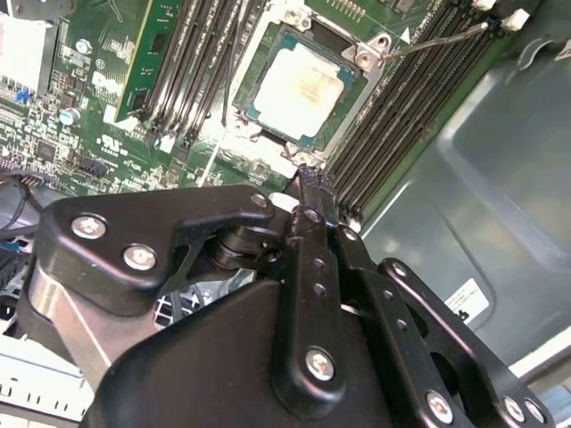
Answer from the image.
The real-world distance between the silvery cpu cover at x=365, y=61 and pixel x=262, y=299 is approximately 168 millimetres.
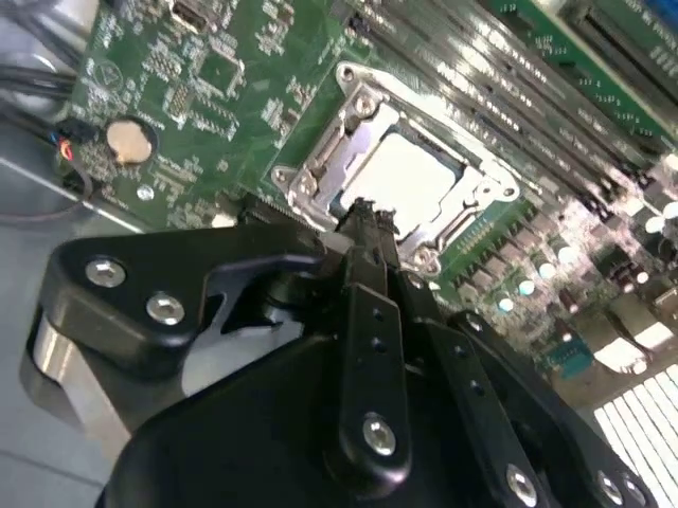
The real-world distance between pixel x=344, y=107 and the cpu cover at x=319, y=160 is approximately 26 millimetres.
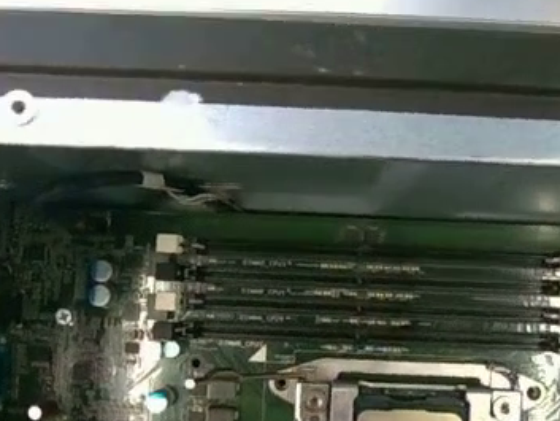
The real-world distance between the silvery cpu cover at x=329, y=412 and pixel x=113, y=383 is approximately 81 millimetres.
